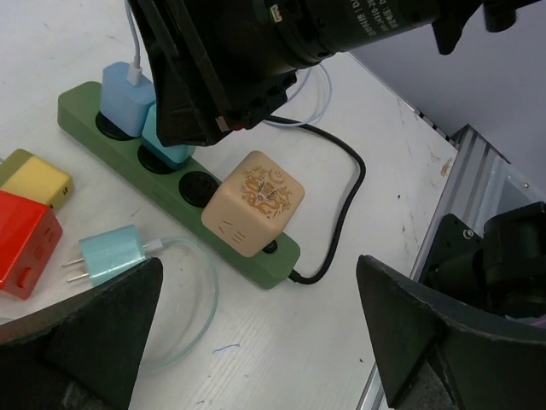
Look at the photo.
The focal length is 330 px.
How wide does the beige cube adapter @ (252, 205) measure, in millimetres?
54 mm
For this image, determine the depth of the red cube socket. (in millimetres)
214 mm
